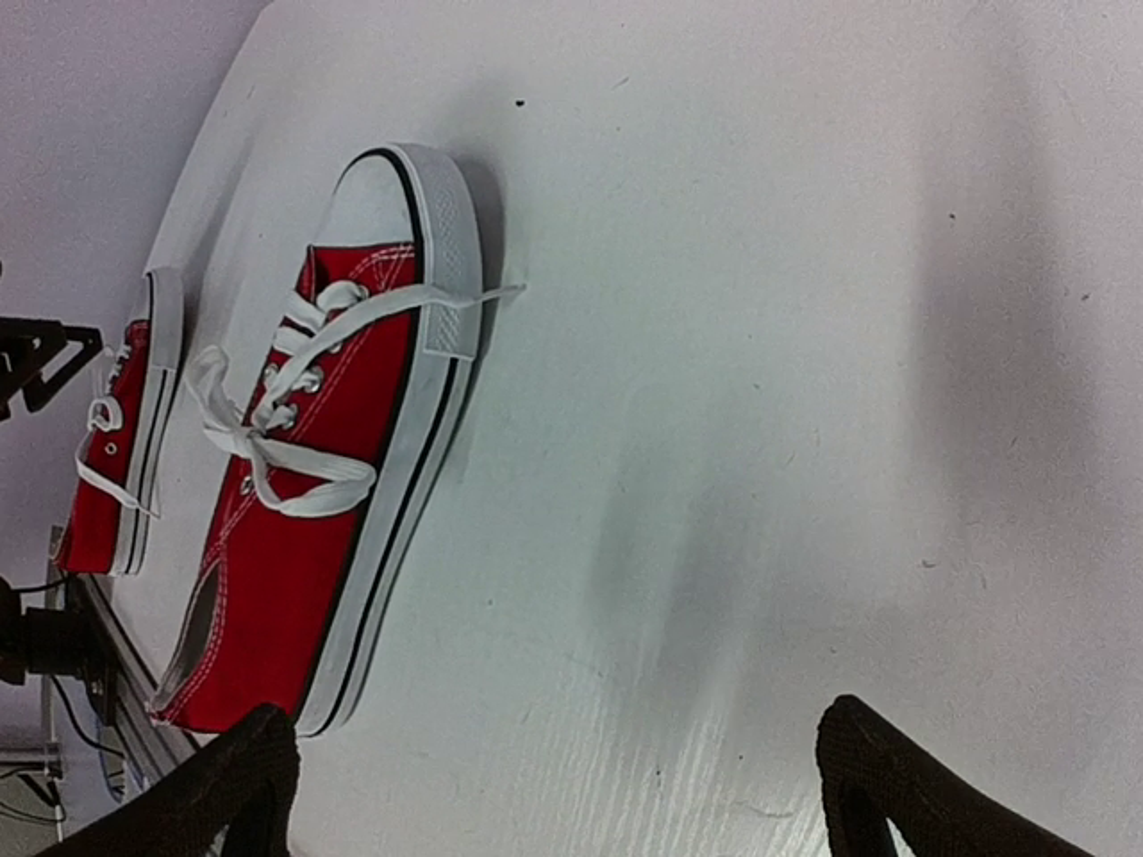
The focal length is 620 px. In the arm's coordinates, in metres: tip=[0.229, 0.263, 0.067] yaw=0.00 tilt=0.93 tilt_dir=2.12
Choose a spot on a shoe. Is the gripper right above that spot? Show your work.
Shoe: at (334, 445)
Spot straight below the gripper: (719, 685)
Offset right in the image ~ -0.110 m
Offset up in the image ~ 0.073 m
Image right, in the arm's axes = (cos(yaw), sin(yaw)) = (cos(0.00), sin(0.00)) = (1.000, 0.000)
Image up, in the arm's axes = (-sin(yaw), cos(yaw)) = (0.000, 1.000)
Move = offset right * image right + offset up * image up = -0.110 * (1.000, 0.000) + 0.073 * (0.000, 1.000) = (-0.110, 0.073) m
New position = tip + move = (0.229, 0.263) + (-0.110, 0.073) = (0.119, 0.336) m
Distance to move = sqrt((-0.110)**2 + 0.073**2) = 0.132 m
Lined up (within 0.02 m)? 0.132 >= 0.02, so no
